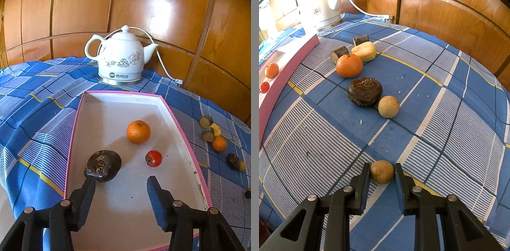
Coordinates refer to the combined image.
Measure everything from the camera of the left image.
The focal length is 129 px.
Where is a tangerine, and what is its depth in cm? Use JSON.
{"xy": [138, 131], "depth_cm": 19.9}
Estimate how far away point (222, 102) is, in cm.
42.6
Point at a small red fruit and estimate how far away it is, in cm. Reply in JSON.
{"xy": [154, 158], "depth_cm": 17.9}
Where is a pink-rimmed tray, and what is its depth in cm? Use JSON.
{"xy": [184, 143], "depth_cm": 20.7}
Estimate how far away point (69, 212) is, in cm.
6.7
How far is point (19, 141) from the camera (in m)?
0.183
